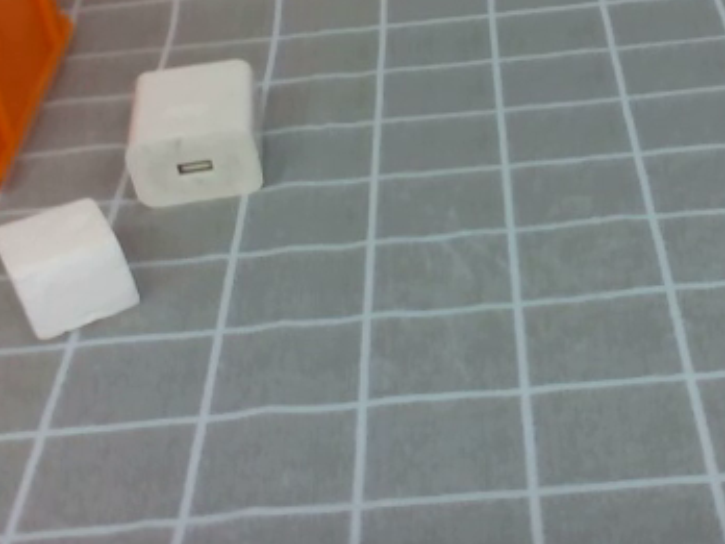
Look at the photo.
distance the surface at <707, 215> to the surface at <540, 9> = 0.179 meters
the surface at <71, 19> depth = 0.629 meters
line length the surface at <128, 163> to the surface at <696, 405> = 0.232 meters
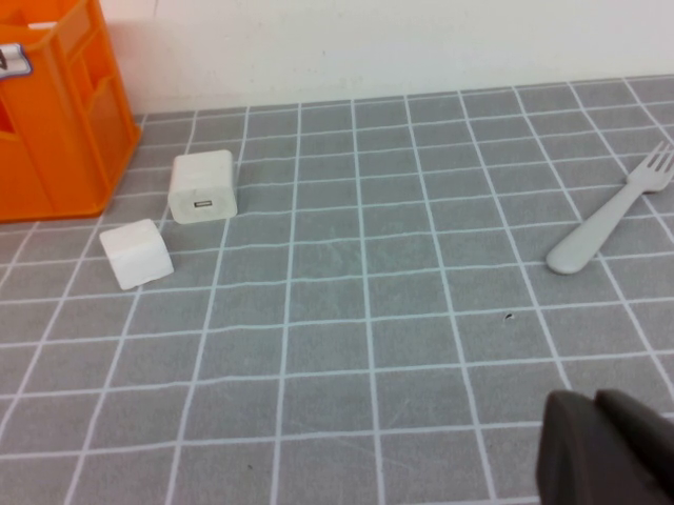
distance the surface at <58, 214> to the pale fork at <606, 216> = 0.402 meters
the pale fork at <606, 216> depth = 0.445 meters
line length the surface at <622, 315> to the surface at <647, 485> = 0.322 meters
